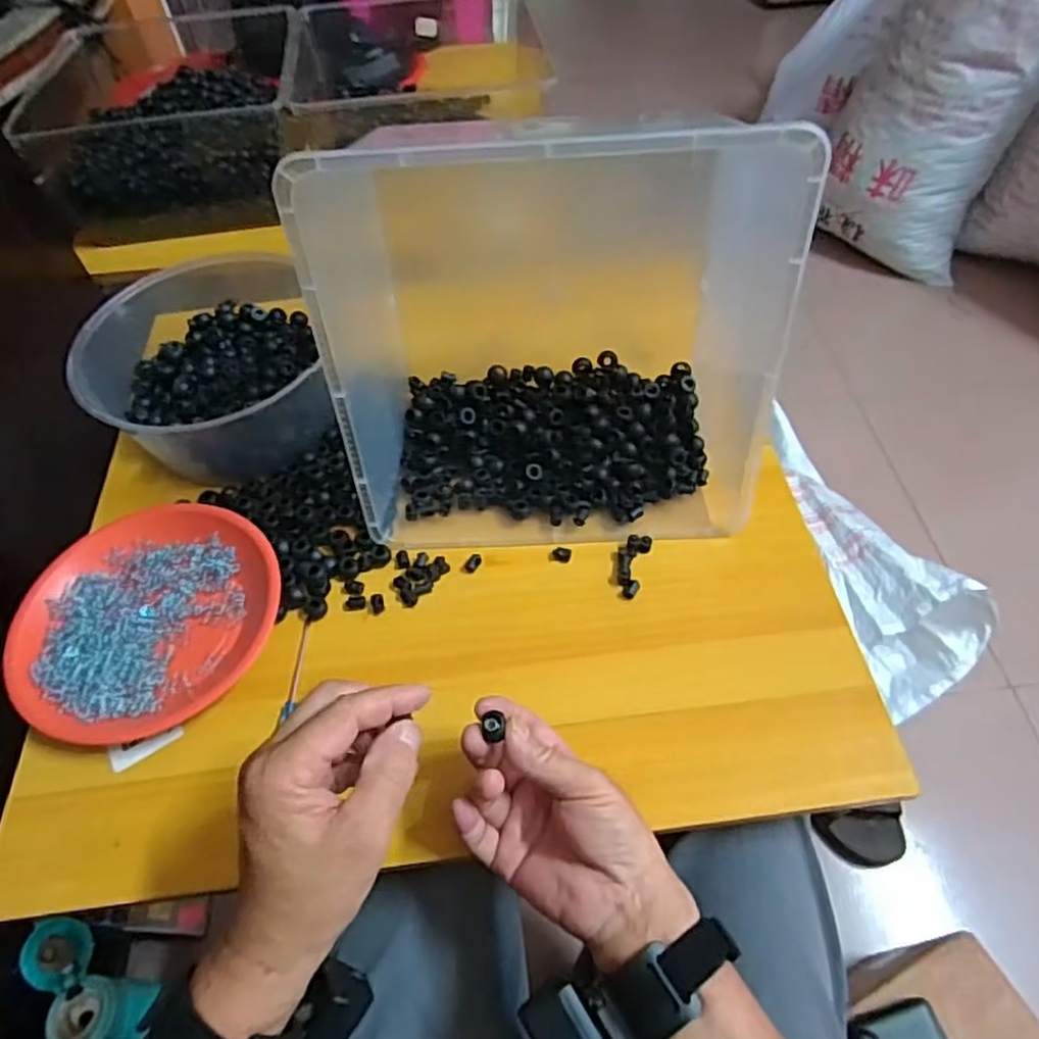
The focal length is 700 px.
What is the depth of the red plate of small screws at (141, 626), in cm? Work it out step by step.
Endpoints: (11, 626), (273, 626)
Real size ≈ 20.4 cm
Apparent size = 273 - 11 = 262 px
Depth = focal length × real size / apparent size = 700 × 20.4 / 262 = 54.5 cm
